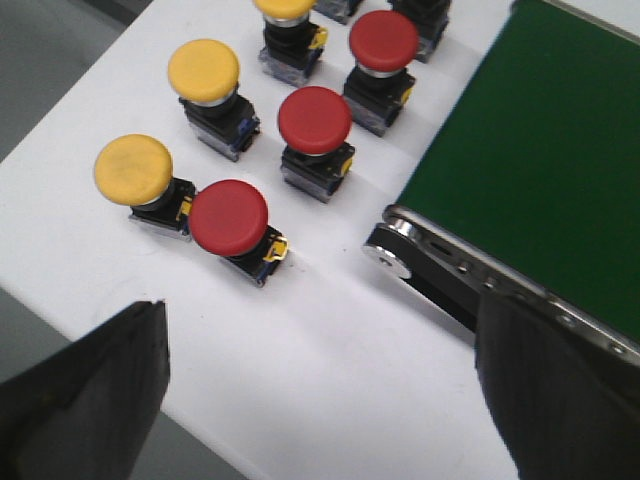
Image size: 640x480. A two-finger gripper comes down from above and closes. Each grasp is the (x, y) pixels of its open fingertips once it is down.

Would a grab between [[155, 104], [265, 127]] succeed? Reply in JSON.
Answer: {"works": true}

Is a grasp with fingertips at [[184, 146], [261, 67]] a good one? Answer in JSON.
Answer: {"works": true}

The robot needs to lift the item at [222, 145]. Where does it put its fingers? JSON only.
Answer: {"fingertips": [[164, 115], [263, 81]]}

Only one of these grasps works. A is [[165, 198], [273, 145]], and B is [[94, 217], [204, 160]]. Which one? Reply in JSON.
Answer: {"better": "B", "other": "finger_hits_object"}

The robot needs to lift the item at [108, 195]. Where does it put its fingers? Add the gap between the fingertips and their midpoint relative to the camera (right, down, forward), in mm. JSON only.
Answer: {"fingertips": [[106, 226], [195, 156]], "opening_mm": 60, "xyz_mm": [-93, -15, 270]}

